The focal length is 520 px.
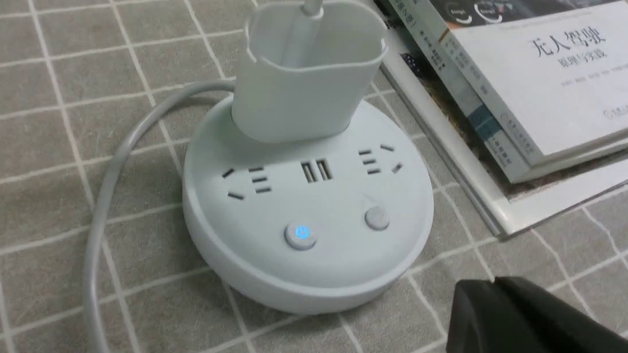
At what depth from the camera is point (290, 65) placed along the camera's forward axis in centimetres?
26.3

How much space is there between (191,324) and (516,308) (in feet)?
0.583

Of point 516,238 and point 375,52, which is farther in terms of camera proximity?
point 516,238

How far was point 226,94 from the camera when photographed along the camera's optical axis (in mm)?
327

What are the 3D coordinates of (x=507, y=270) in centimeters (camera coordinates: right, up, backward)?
(11.1, -5.4, -30.2)

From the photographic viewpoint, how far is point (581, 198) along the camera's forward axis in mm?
339

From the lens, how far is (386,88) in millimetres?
360

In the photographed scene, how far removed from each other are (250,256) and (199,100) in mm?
121

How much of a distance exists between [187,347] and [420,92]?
9.00 inches

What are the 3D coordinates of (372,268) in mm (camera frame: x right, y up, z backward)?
(28, -45, -254)

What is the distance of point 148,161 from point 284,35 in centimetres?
10.3

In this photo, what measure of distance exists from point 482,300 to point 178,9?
0.309 meters

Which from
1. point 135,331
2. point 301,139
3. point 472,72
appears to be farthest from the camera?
point 472,72

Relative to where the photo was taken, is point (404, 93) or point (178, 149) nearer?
point (178, 149)

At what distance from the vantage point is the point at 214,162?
0.264 m

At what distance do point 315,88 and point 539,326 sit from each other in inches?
6.71

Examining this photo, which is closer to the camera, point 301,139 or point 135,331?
point 135,331

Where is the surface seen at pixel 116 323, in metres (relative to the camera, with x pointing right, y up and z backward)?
(-0.091, -0.068, -0.235)

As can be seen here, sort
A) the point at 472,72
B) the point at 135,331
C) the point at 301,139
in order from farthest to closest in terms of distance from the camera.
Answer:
the point at 472,72 > the point at 301,139 > the point at 135,331

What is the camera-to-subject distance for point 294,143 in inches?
11.08

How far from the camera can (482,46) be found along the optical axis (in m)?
0.349

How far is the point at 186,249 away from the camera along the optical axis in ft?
0.863

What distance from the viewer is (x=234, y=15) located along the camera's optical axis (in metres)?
0.362
